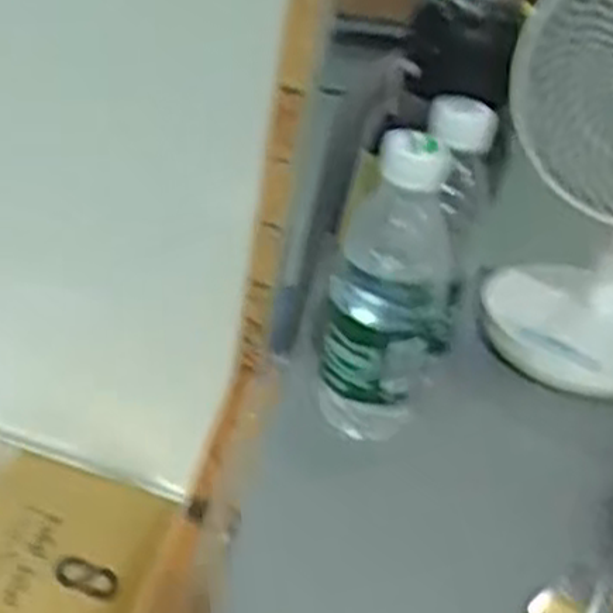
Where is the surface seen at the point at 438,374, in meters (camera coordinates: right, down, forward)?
(0.084, 0.043, 0.680)

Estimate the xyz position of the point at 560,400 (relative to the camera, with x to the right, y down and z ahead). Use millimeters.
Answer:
(161, 60, 681)

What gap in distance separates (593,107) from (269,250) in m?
0.208

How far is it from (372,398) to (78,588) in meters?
0.232

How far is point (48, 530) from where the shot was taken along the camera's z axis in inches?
27.14

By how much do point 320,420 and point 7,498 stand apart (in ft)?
0.782

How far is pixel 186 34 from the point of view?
0.797 metres

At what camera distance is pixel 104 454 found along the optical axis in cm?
79.7

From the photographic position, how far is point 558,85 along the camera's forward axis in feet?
2.106

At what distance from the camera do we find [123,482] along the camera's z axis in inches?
30.11

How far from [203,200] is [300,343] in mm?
367

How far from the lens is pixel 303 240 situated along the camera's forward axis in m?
0.848

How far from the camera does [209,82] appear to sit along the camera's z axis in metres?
0.863

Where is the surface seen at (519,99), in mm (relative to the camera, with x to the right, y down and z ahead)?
(129, -125, 657)

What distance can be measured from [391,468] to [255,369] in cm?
11.0

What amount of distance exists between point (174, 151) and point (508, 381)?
1.364ft

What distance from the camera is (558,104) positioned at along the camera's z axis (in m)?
0.648

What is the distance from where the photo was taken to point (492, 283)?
747 millimetres
